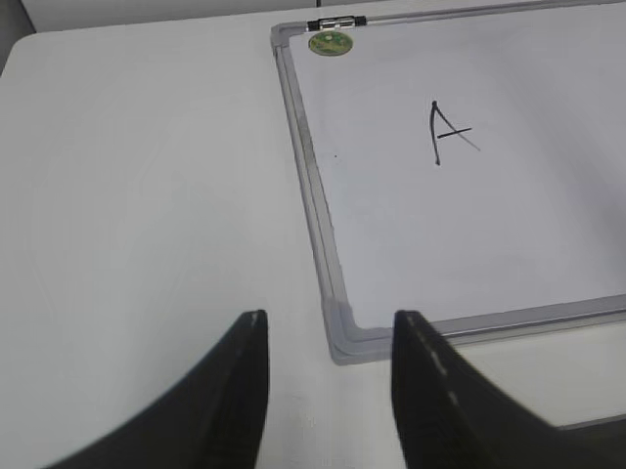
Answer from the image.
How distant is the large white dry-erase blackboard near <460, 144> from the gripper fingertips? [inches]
16.0in
